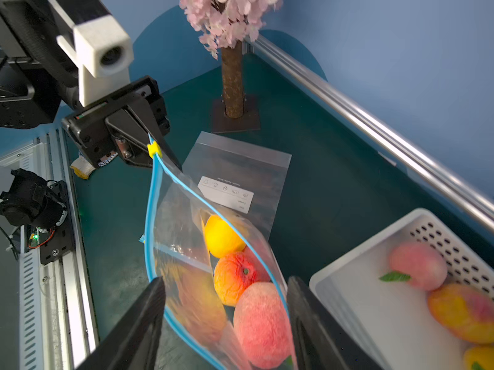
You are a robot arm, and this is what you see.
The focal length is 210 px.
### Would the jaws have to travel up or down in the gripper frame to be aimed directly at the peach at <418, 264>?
Down.

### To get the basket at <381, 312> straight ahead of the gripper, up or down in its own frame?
Down.

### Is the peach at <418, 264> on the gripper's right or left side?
Right.

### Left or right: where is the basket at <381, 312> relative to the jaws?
Right.

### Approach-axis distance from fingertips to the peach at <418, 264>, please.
Approx. 185 millimetres.

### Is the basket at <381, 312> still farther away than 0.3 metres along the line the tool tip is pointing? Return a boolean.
False

